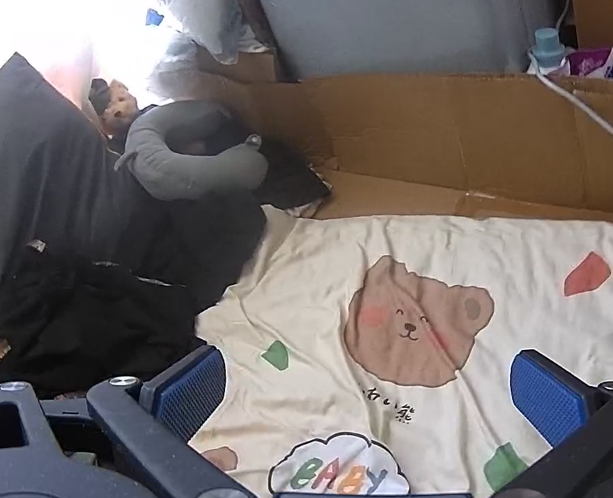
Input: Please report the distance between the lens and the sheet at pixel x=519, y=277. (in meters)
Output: 0.637 m
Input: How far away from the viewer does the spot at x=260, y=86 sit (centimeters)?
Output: 94.0 cm
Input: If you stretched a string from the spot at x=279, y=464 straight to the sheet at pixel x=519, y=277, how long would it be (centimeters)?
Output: 39.4 cm
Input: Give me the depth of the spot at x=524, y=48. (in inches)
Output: 27.3 in
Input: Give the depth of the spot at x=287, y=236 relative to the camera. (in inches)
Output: 34.4 in
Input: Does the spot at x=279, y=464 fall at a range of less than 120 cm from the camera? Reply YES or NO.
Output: YES
